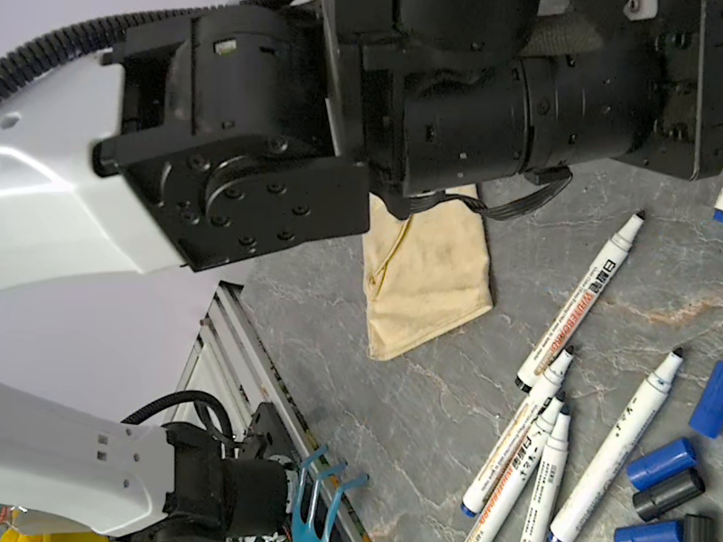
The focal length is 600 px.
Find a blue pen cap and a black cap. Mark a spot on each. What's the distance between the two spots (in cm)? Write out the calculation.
Blue pen cap: at (664, 462), depth ≈ 29.7 cm
Black cap: at (700, 529), depth ≈ 28.0 cm
Gap in the image plane ≈ 2.6 cm
Depth gap = 29.7 − 28.0 = 1.7 cm
Straight-line distance = √(gap in the image plane² + depth gap²) = √(2.6² + 1.7²) = 3.1 cm
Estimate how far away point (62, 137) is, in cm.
18.9
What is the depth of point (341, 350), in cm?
54.4
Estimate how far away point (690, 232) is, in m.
0.325
